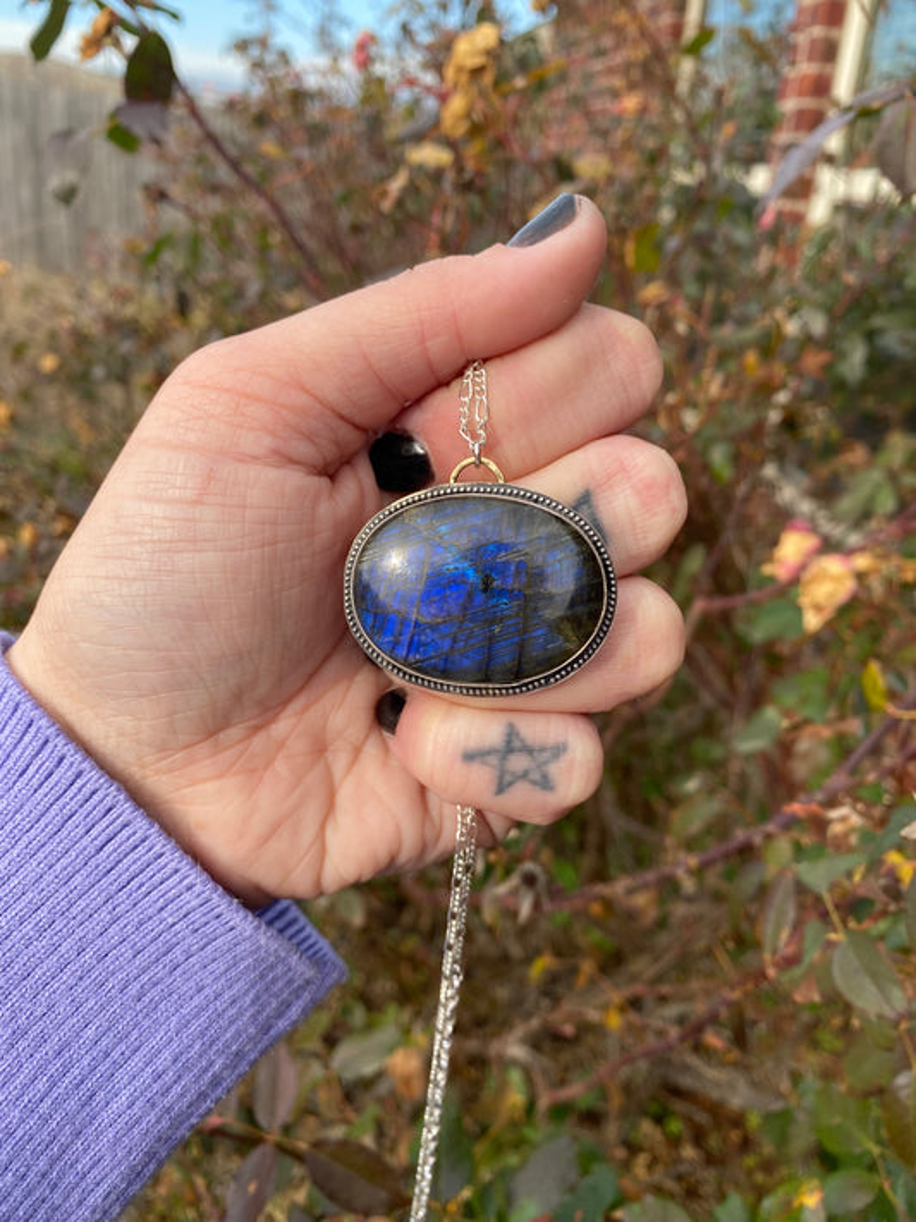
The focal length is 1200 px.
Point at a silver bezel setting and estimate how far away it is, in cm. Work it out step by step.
Position in the image: (485, 686)
Edges: (344, 593), (616, 590)
Size in the image = √((616 - 344)² + (593 - 590)²) = 272 px
Actual size ≈ 4.0 cm
Distance from the camera = focal length × actual size / size in the image = 1200 × 4.0 / 272 = 17.6 cm
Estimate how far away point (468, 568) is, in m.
0.172
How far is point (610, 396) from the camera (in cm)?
18.8
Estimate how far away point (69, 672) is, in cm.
18.6
